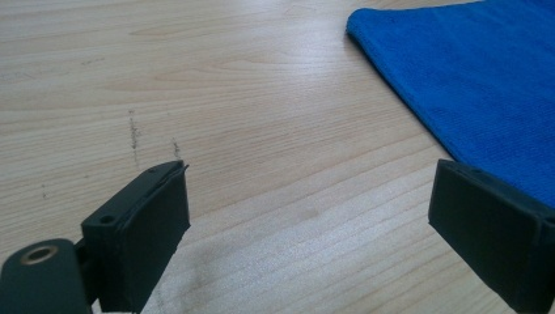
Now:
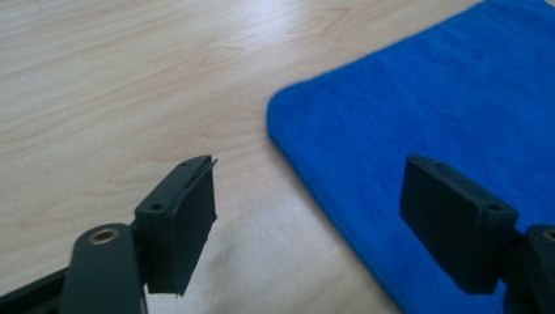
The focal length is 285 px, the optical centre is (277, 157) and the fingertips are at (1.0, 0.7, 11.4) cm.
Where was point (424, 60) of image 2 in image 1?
[466, 19]
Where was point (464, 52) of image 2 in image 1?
[498, 20]
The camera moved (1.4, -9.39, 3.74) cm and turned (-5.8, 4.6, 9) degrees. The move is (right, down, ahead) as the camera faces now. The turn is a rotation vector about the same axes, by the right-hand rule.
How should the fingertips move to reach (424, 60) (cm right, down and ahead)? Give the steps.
Match in image 1: (466, 19)
Lens distortion: small
With the camera's turn undone = (466, 19) rotated by (5.8, -4.6, -9) degrees = (419, -38)
Parallax in y = -38 - 60 = -98 px
Pixels from centre = -38 - 157 = -195 px
Depth = (focal length * move down - pixels from centre * move ahead) / parallax = (285 * (-9.39) - (-195) * 3.74) / (-98) = (-2676.15 - (-729.3)) / (-98) = -1946.85 / (-98) = 19.9 cm
Right of the camera = (x - centre x) * depth / focal length = (424 - 277) * 19.9 / 285 = 10.3 cm
Down from the camera = (y - centre y) * depth / focal length = (60 - 157) * 19.9 / 285 = -6.8 cm
From the fingertips = (right, down, depth) - fingertips = (10.3, -6.8, 19.9) - (1.0, 0.7, 11.4) = (9.3, -7.5, 8.5) cm
Between the fingers? no
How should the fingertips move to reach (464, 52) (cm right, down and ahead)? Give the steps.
Match in image 1: (498, 20)
Lens distortion: small
With the camera's turn undone = (498, 20) rotated by (5.8, -4.6, -9) degrees = (449, -41)
Parallax in y = -41 - 52 = -93 px
Pixels from centre = -41 - 157 = -198 px
Depth = (focal length * move down - pixels from centre * move ahead) / parallax = (285 * (-9.39) - (-198) * 3.74) / (-93) = (-2676.15 - (-740.52)) / (-93) = -1935.63 / (-93) = 20.8 cm
Right of the camera = (x - centre x) * depth / focal length = (464 - 277) * 20.8 / 285 = 13.6 cm
Down from the camera = (y - centre y) * depth / focal length = (52 - 157) * 20.8 / 285 = -7.7 cm
From the fingertips = (right, down, depth) - fingertips = (13.6, -7.7, 20.8) - (1.0, 0.7, 11.4) = (12.6, -8.4, 9.4) cm
Between the fingers? no
